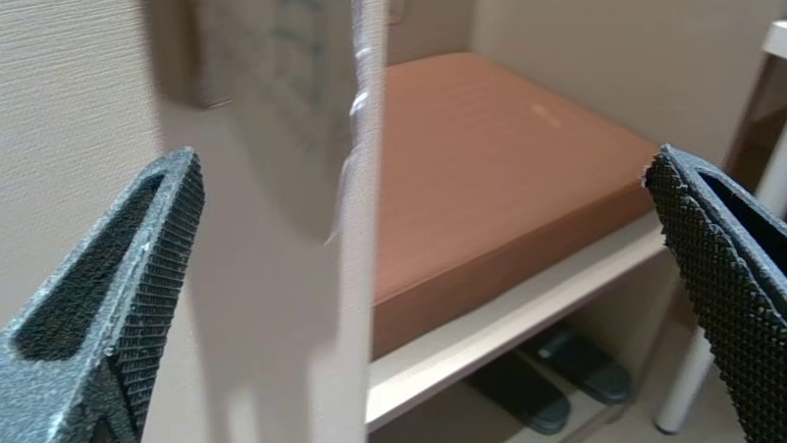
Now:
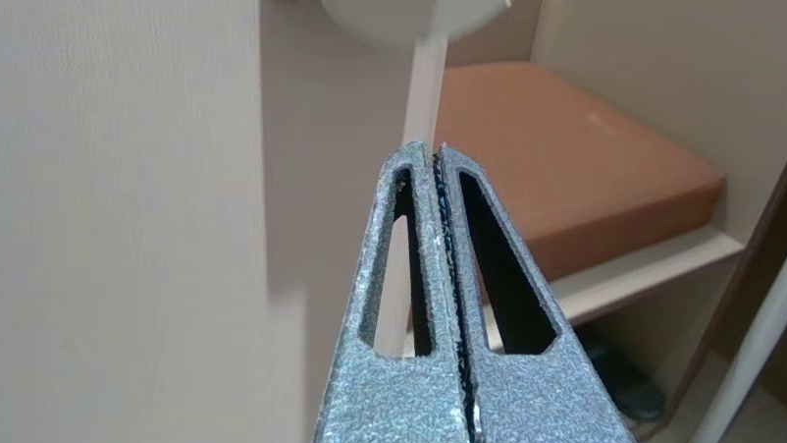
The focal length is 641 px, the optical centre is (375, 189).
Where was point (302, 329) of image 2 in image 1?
[254, 423]
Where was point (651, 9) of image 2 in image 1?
out of view
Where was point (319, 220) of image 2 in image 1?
[258, 314]
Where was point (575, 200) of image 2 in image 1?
[528, 204]
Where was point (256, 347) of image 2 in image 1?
out of view
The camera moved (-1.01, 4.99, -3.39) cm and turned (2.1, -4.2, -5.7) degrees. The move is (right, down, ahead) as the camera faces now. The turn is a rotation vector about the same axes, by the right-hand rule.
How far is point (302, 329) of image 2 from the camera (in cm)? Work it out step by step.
Same point in image 1: (254, 423)
Lens distortion: small
Corrected for the turn = (254, 423) rotated by (-2.1, 4.2, 5.7) degrees = (277, 436)
Disparity in y = 436 - 329 = 107 px
Pixels from centre = 436 - 189 = 247 px
Depth = (focal length * move down - pixels from centre * move ahead) / disparity = (641 * 4.99 - 247 * (-3.39)) / 107 = (3198.59 - (-837.33)) / 107 = 4035.92 / 107 = 37.7 cm
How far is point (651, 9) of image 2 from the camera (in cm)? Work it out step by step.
Same point in image 1: out of view, so can't triangulate
Estimated depth ~ 93.4 cm
